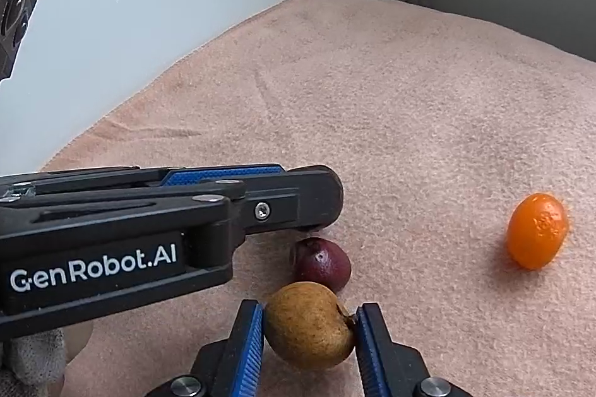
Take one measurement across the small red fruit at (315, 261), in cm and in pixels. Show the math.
Real size ~ 2.3 cm
Edge pixels: (292, 254), (351, 272)
Size in pixels = sqrt((351 - 292)**2 + (272 - 254)**2) = 62 px
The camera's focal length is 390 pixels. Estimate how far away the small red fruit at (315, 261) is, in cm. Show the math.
Distance from the camera = focal length * real size / size in pixels = 390 * 2.3 / 62 = 14.5 cm
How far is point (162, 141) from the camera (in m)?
0.234
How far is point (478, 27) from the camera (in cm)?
23.5
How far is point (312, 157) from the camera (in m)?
0.193
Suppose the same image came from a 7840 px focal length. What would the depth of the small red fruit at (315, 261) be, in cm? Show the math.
Distance from the camera = focal length * real size / size in pixels = 7840 * 2.3 / 62 = 290.8 cm
